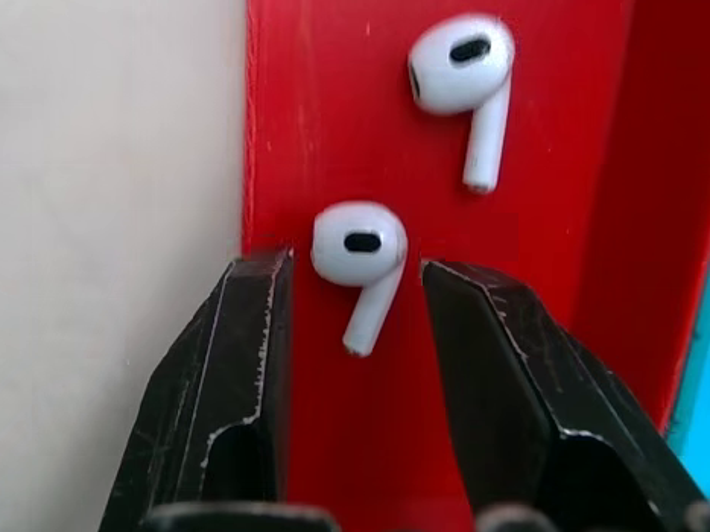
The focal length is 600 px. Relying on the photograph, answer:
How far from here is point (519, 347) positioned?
7.1cm

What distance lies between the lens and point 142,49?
99 mm

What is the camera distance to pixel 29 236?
106 millimetres

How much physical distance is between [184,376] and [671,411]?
8.6cm

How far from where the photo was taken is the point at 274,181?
10.8 cm

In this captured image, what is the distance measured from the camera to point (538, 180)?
0.116m

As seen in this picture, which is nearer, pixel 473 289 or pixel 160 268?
pixel 473 289

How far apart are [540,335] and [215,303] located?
3.9cm

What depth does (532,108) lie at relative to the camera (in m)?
0.111

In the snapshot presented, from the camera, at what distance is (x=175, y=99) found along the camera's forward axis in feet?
0.335

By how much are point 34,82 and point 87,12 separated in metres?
0.015

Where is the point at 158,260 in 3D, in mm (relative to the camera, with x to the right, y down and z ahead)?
(-37, -1, 110)

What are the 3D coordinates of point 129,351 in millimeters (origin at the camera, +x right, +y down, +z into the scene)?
(-44, 17, 115)

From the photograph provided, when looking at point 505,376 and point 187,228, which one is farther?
point 187,228

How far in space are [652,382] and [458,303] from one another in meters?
0.044

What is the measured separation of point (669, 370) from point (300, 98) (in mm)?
77

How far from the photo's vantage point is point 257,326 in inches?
2.76

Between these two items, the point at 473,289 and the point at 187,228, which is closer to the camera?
the point at 473,289

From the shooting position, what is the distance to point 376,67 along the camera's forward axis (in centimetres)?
10.4

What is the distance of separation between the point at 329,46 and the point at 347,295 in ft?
0.150

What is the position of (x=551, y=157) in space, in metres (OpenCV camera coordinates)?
(0.037, -0.021, 0.115)
